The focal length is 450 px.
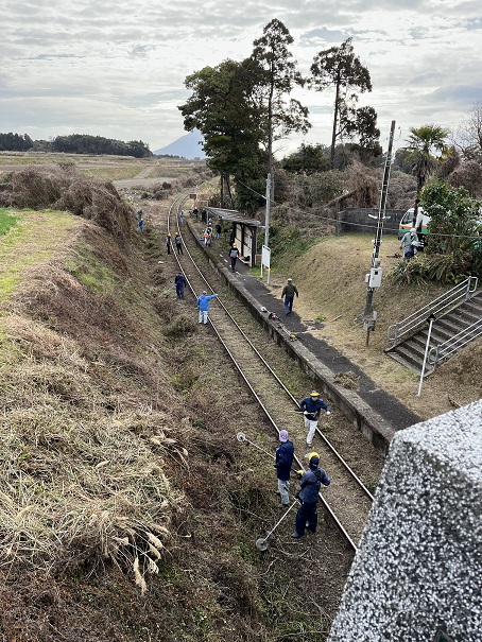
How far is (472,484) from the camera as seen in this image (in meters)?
3.31

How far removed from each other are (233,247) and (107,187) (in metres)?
11.4

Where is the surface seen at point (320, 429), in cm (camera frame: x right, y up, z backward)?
(187, -256, -1056)

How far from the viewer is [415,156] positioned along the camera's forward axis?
895 inches

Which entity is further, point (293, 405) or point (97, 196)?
point (97, 196)

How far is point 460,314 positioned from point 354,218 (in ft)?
44.9

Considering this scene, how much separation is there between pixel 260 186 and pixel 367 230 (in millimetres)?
9159

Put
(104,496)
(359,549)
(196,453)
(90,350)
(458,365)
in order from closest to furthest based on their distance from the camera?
(359,549) < (104,496) < (196,453) < (90,350) < (458,365)

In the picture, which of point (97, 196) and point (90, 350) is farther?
point (97, 196)

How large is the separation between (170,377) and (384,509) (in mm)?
8342

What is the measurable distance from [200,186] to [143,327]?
59711mm

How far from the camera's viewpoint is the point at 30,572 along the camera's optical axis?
438 cm

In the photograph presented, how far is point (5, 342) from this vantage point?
8078 mm

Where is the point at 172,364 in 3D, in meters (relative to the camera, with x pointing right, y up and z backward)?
(-2.00, -1.27, -13.01)

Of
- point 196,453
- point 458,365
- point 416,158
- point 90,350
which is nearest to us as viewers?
point 196,453

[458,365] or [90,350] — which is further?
[458,365]

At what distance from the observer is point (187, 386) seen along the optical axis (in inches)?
451

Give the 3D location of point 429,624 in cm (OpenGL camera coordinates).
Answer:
(150, -242, -356)

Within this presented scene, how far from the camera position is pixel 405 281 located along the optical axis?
15789 mm

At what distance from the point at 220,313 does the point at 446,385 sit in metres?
10.1

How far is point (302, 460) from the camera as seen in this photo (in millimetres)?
9461

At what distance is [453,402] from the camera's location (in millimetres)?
10523

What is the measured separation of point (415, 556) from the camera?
12.0ft
